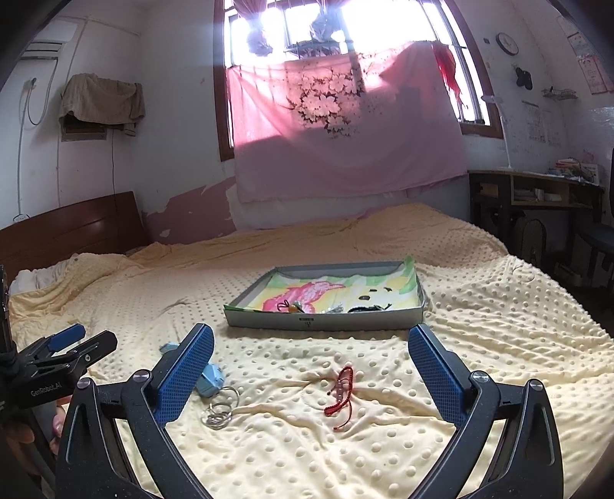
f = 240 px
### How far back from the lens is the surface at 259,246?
approx. 119.3 cm

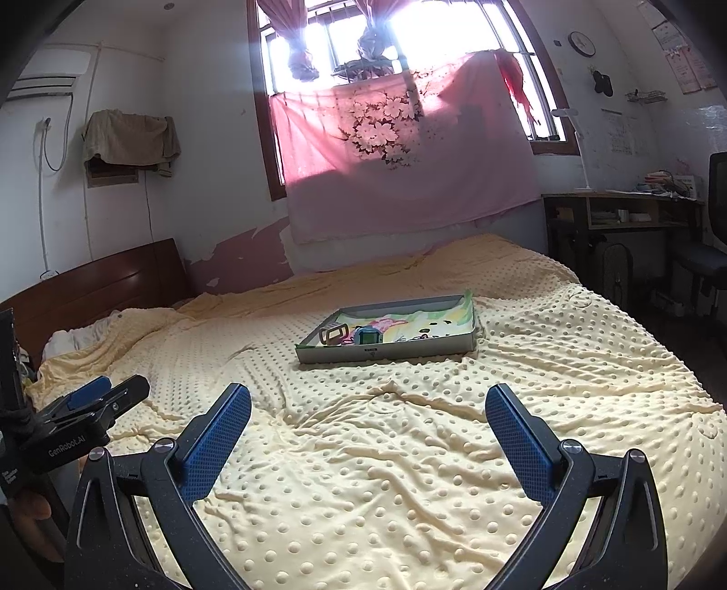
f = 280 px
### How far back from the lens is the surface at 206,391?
approx. 45.8 cm

